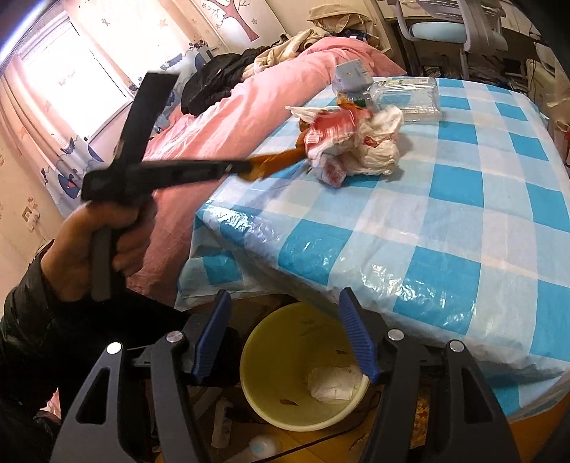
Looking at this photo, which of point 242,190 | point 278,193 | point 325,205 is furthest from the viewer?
point 242,190

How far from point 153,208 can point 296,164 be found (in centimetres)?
19.3

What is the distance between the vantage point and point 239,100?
0.563 metres

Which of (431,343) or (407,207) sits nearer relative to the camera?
(431,343)

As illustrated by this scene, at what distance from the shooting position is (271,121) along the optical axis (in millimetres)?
398

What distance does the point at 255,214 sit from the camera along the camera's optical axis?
0.256 metres

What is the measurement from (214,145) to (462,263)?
0.419 metres

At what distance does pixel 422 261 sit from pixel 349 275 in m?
0.057

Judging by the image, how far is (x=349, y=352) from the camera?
448 mm

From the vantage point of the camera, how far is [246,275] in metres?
0.372

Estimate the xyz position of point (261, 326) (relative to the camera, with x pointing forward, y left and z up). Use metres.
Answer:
(0.360, 0.041, -0.152)

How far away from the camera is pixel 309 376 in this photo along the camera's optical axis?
460 millimetres

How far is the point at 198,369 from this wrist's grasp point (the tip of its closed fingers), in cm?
7.4

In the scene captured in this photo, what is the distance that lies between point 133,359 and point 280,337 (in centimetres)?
37.1

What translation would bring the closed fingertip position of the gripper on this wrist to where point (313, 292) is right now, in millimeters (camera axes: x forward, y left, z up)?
(57, -24, -10)

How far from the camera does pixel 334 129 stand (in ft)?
0.682

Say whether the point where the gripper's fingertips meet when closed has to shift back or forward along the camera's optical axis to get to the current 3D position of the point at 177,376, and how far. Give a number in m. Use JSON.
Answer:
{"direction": "back", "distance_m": 0.075}

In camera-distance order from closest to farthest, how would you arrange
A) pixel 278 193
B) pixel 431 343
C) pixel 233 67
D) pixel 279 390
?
1. pixel 431 343
2. pixel 278 193
3. pixel 279 390
4. pixel 233 67

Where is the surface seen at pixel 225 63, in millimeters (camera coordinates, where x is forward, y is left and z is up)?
(852, 316, 934)

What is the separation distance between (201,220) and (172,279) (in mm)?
123

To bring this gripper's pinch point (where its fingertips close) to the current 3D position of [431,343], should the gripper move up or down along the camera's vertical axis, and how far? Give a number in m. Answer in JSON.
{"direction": "down", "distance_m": 0.033}

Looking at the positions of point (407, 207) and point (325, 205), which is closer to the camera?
point (407, 207)

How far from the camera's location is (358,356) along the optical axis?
0.079 m

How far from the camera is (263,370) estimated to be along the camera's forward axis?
14.61 inches

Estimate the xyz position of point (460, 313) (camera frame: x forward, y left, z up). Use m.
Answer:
(0.101, -0.113, -0.048)

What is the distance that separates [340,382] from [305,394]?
0.288 feet

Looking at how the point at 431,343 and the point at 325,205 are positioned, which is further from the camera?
the point at 325,205
